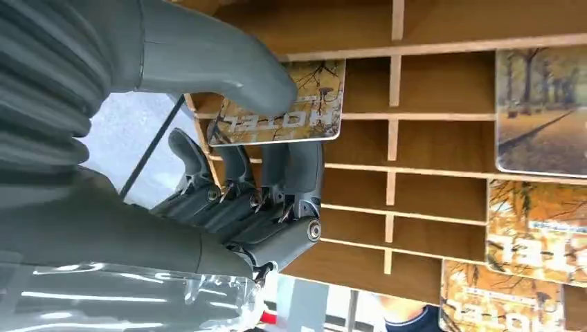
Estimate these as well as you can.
The spot at <502, 223> sits 165 mm from the camera.
The spot at <498, 184> sits 170 mm from the camera.
The spot at <304, 161> sits 147 mm from the camera.
